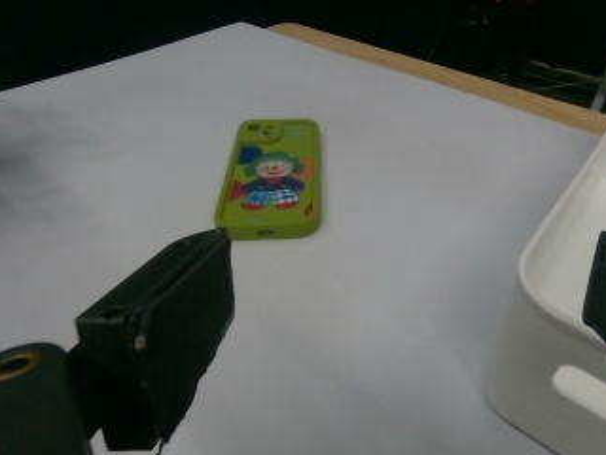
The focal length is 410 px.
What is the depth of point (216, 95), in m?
0.455
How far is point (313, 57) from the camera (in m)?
0.542
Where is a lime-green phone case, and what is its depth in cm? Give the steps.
Location: (267, 203)
Edges: (226, 179), (319, 179)
Apparent size = 319 - 226 = 93 px
Actual size: about 7.3 cm
Depth = focal length * actual size / apparent size = 410 * 7.3 / 93 = 32.2 cm
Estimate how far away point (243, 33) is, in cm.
60.4
